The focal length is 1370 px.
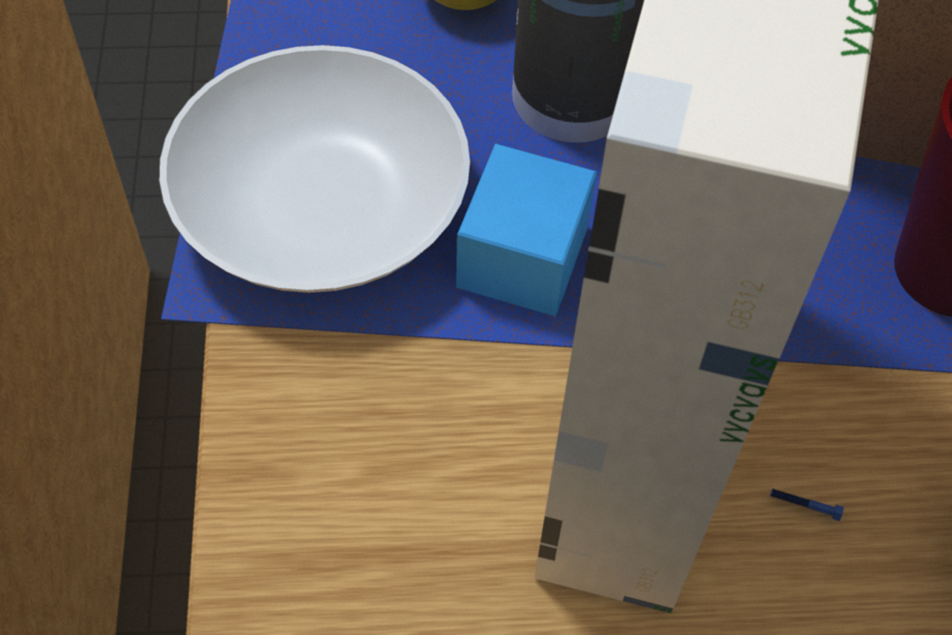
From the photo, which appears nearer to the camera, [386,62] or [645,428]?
[645,428]

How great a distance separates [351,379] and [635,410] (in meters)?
0.210

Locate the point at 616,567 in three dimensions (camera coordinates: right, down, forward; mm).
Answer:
(53, 95, 519)

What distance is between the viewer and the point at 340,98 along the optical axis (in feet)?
2.174

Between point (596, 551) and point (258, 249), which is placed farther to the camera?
point (258, 249)

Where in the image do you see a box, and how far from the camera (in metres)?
[696,274], 0.349 metres

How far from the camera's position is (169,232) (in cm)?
143.1

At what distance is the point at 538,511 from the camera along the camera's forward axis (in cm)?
56.8

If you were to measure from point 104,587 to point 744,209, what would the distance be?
3.149 ft

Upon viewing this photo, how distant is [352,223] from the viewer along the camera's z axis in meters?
0.636

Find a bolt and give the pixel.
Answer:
(809,503)

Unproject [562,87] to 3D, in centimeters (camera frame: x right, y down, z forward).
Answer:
(4.0, -10.8, 63.8)

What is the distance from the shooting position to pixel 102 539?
1.163 m

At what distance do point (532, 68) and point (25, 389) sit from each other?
1.594 feet

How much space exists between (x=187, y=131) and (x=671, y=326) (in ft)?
1.091

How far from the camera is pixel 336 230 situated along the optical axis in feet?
2.079

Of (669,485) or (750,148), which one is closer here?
(750,148)

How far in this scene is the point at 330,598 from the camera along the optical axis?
0.545 m

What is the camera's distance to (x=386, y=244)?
0.628 meters
